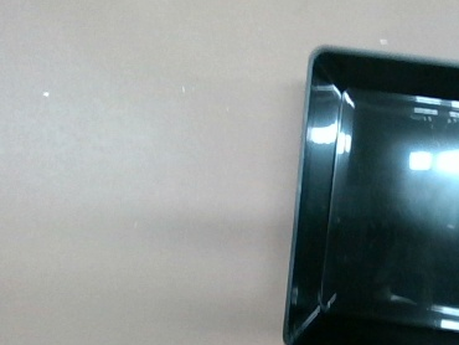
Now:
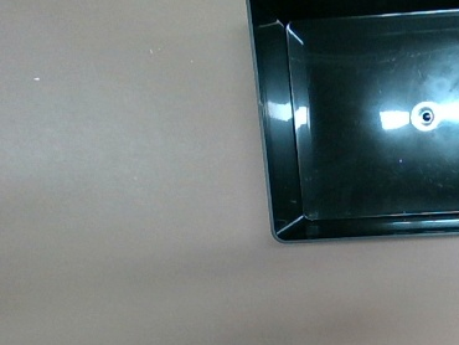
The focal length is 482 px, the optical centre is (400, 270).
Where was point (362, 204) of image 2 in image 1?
[389, 303]
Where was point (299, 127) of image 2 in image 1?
[335, 203]
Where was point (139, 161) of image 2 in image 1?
[143, 206]
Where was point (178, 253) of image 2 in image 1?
[165, 316]
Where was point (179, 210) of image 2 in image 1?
[177, 269]
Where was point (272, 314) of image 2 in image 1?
out of view
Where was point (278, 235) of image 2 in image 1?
[291, 343]
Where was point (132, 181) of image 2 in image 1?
[130, 226]
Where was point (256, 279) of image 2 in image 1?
out of view
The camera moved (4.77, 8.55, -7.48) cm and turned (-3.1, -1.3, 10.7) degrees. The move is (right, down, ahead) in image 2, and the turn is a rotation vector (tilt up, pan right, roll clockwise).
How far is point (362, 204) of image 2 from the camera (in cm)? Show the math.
Same point in image 1: (389, 303)
Lens distortion: small
With the camera's turn undone = (389, 303) rotated by (3.1, 1.3, -10.7) degrees = (404, 277)
Shift in y = 277 - 204 = 73 px
Pixels from centre = 277 - 270 = 7 px
Depth = (focal length * move down - pixels from centre * move ahead) / shift = (482 * 8.55 - 7 * (-7.48)) / 73 = (4121.1 - (-52.36)) / 73 = 4173.46 / 73 = 57.2 cm
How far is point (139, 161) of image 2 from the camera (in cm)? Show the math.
Same point in image 1: (143, 206)
Lens distortion: small
With the camera's turn undone = (143, 206) rotated by (3.1, 1.3, -10.7) degrees = (146, 228)
Shift in y = 228 - 161 = 67 px
Pixels from centre = 228 - 270 = -42 px
Depth = (focal length * move down - pixels from centre * move ahead) / shift = (482 * 8.55 - (-42) * (-7.48)) / 67 = (4121.1 - 314.16) / 67 = 3806.94 / 67 = 56.8 cm
